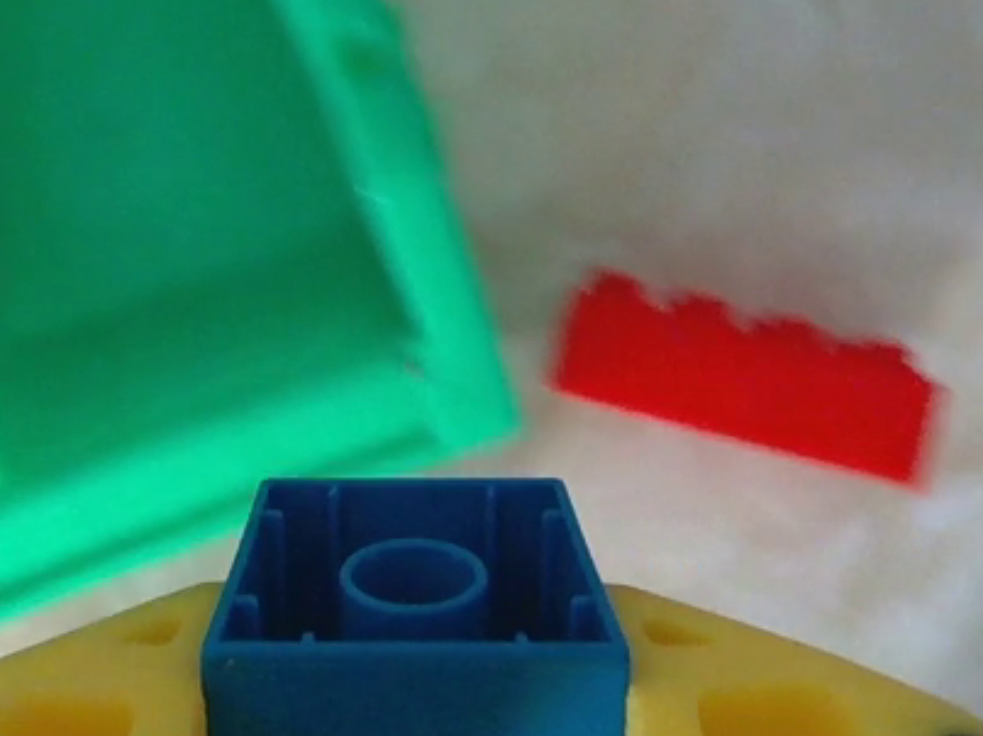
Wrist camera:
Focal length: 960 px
### Would the empty green bin located at <20, 123> need to be nudged right or left to be horizontally centred in the image?
right

### is the red lego located at <742, 376> left or right of the blue lego located at <415, 620> in this picture?
right

### Would the red lego located at <742, 376> be too wide for fingers opened to 1 centimetre?
yes

### To put the blue lego located at <415, 620> at the red lego located at <742, 376>, which way in the frame must it move? Answer with up or down.
up

### Seen from the camera, does the blue lego located at <415, 620> have to move closer or farther to get over to the empty green bin located at <20, 123>?
farther

### With the empty green bin located at <20, 123> as the fixed target, is the blue lego located at <415, 620> moved down or up in the image?
up

